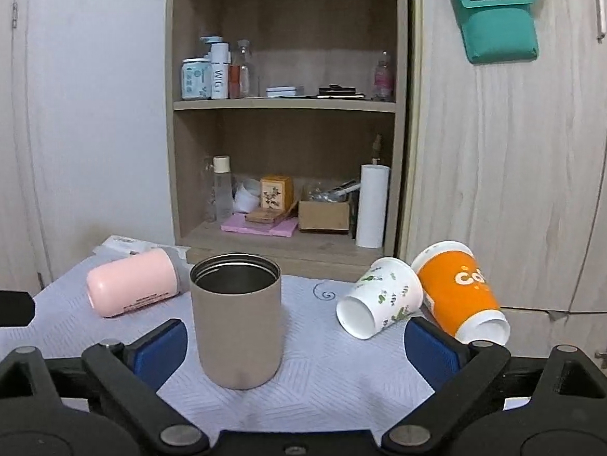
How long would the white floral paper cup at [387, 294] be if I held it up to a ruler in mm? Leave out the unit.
98
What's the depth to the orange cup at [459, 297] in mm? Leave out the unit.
372
